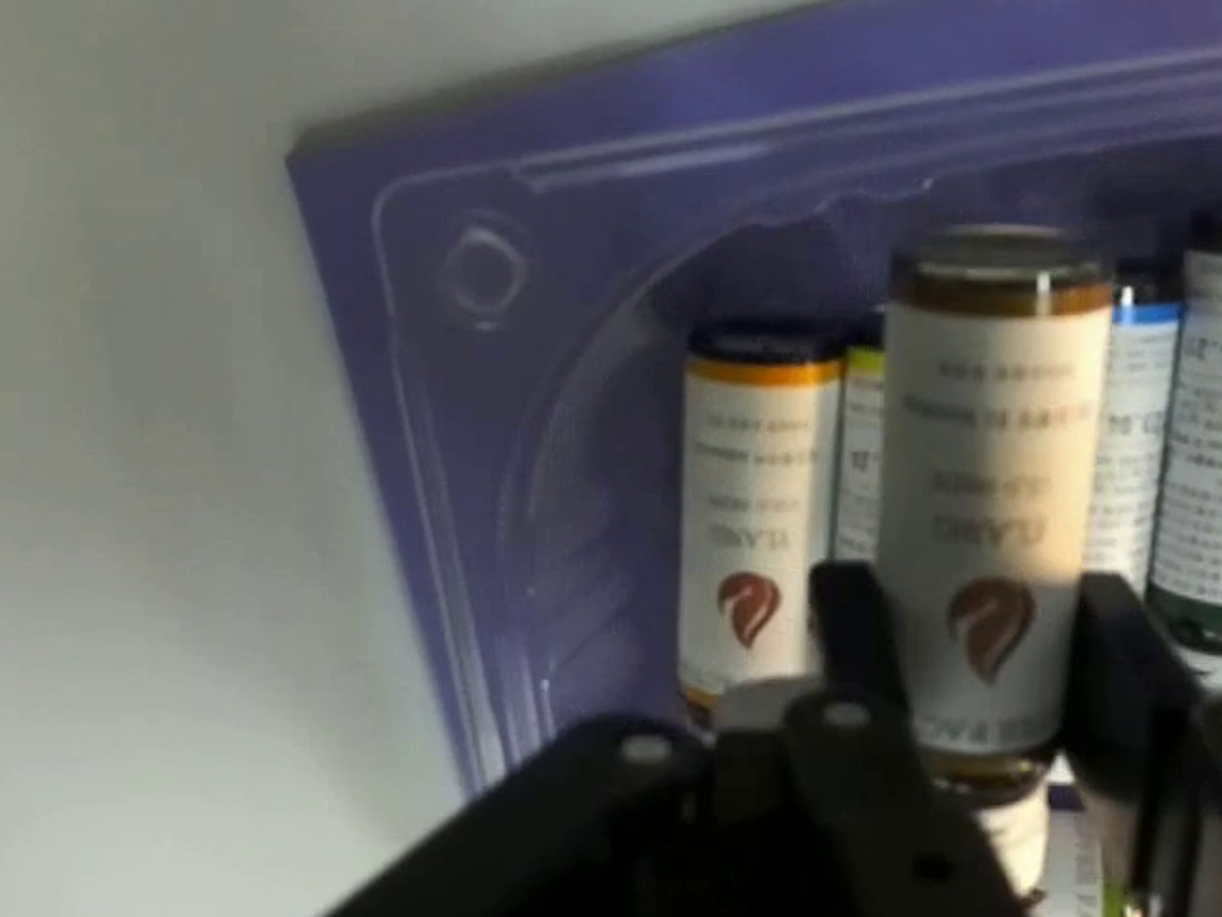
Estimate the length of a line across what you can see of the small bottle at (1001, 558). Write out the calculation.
Actual size ~ 2.5 cm
Edges: (877, 545), (1083, 567)
Size in the image = sqrt((1083 - 877)**2 + (567 - 545)**2) = 207 px
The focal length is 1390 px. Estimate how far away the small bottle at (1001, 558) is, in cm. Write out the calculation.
Depth = focal length * actual size / size in the image = 1390 * 2.5 / 207 = 16.8 cm
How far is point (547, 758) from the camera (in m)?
0.119
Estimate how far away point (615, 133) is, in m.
0.225
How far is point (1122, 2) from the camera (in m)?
0.209
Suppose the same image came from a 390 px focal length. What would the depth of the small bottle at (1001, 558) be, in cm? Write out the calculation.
Depth = focal length * actual size / size in the image = 390 * 2.5 / 207 = 4.7 cm
